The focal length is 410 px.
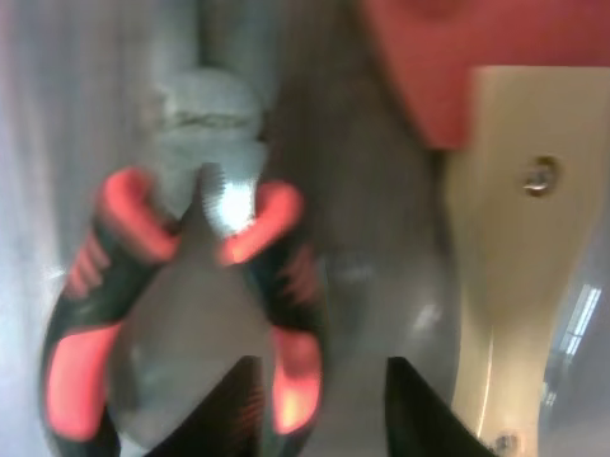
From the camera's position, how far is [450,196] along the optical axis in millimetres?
108

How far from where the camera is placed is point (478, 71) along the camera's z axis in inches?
3.56

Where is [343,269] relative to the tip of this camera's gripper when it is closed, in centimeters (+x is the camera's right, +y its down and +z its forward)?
(0.8, -2.2, 2.5)

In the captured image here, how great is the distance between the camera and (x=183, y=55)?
3.71 inches

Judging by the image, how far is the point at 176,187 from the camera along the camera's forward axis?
0.288 feet

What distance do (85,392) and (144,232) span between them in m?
0.04

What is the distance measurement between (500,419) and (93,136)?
134 millimetres

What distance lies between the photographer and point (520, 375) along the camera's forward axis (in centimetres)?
11.5

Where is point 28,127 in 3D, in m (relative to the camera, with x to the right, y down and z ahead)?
(-0.063, -0.023, 0.096)

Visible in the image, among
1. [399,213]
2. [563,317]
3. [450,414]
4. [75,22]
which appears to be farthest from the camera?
[563,317]

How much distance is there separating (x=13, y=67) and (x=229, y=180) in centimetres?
5.4

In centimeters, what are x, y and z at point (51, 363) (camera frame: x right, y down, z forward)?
(-5.6, 3.0, 9.3)

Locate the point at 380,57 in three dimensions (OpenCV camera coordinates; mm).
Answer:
(19, -42, 99)

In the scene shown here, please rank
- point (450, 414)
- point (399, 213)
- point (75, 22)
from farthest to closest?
point (399, 213), point (75, 22), point (450, 414)

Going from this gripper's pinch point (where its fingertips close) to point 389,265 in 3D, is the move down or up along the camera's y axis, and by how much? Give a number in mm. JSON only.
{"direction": "up", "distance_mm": 23}

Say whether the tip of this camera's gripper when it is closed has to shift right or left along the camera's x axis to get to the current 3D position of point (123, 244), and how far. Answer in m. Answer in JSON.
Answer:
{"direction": "left", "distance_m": 0.039}

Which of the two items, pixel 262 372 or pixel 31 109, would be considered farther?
pixel 262 372

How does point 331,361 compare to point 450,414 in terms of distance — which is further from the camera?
point 331,361

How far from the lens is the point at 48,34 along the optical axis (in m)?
0.09

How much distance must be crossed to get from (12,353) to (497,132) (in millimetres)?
139

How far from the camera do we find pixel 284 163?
4.18 inches

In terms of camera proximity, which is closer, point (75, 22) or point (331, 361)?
point (75, 22)

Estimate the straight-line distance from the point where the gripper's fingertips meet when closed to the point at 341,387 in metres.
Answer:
0.05

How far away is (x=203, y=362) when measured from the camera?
0.408 feet

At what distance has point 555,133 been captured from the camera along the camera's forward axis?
0.09m

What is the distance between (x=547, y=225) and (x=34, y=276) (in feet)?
0.43
